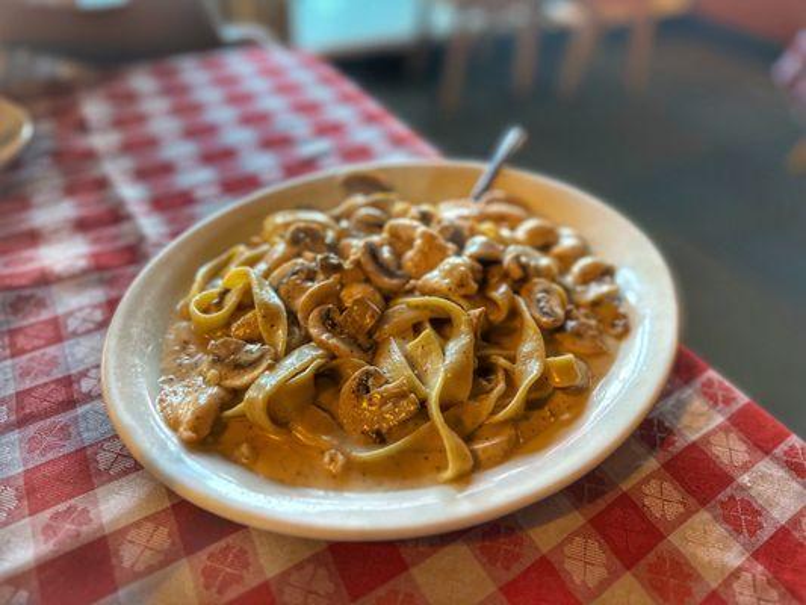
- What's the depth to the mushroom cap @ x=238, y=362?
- 43.4 cm
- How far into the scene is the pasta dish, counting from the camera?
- 44.5 cm
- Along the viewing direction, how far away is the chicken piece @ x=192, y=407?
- 40.8 cm
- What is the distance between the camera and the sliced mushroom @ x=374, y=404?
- 41.1 cm
